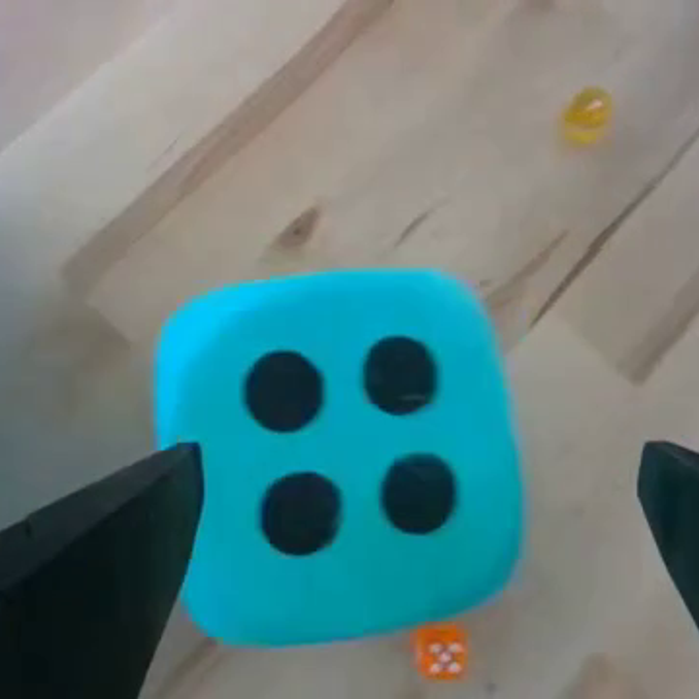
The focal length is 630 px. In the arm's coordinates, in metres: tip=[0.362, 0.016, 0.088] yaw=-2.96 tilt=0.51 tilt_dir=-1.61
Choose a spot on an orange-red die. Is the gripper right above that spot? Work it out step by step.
Orange-red die: pixel (437, 639)
Going straight down, the gripper lands at: (402, 461)
Error right in the image ≈ 0.022 m
Error up in the image ≈ -0.056 m
Image right, in the arm's axes = (cos(yaw), sin(yaw)) = (cos(-2.96), sin(-2.96)) = (-0.984, -0.181)
Image up, in the arm's axes = (-sin(yaw), cos(yaw)) = (0.181, -0.984)
Move = error right × image right + error up × image up = 0.022 × (-0.984, -0.181) + (-0.056) × (0.181, -0.984) = (-0.032, 0.051) m
Goal = tip + move = (0.362, 0.016) + (-0.032, 0.051) = (0.330, 0.067) m
Distance to move = √((-0.032)² + 0.051²) = 0.060 m
Lined up (within 0.02 m)? 0.060 ≥ 0.02, so no
